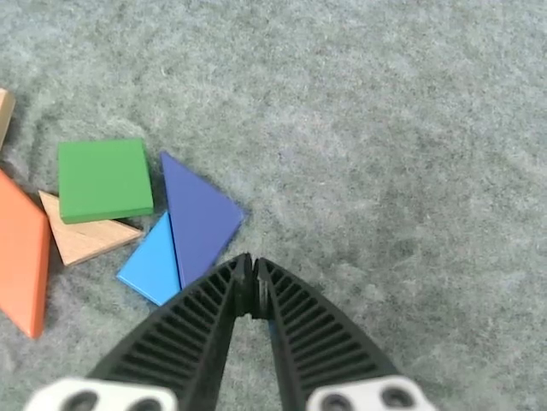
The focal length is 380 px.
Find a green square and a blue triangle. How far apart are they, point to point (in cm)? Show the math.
Green square: pixel (103, 175), depth ≈ 16.3 cm
Blue triangle: pixel (206, 218), depth ≈ 17.1 cm
Gap in the image plane ≈ 4.5 cm
Depth gap = 17.1 − 16.3 = 0.8 cm
Straight-line distance = √(gap in the image plane² + depth gap²) = √(4.5² + 0.8²) = 4.6 cm
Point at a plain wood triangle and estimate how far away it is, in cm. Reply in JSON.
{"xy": [80, 241], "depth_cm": 16.0}
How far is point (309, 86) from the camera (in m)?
0.206
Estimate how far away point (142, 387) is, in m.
0.074
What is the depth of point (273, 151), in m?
0.192
